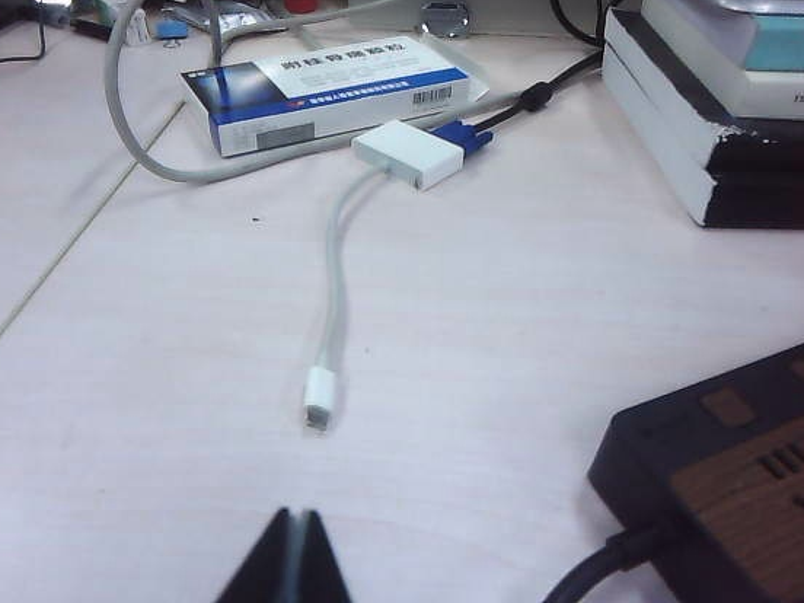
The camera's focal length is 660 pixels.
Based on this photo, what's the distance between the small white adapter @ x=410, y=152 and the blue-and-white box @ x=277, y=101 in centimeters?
9.7 cm.
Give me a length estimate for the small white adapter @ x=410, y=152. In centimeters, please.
6.2 cm.
